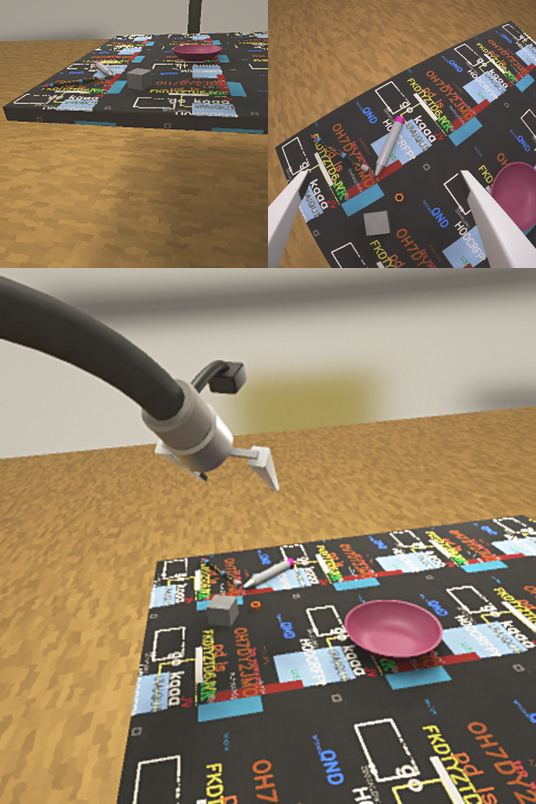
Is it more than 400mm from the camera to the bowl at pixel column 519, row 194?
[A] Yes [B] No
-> [B]
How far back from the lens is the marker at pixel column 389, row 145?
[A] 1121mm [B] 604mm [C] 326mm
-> [C]
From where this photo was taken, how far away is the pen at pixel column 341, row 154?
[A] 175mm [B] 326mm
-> [B]
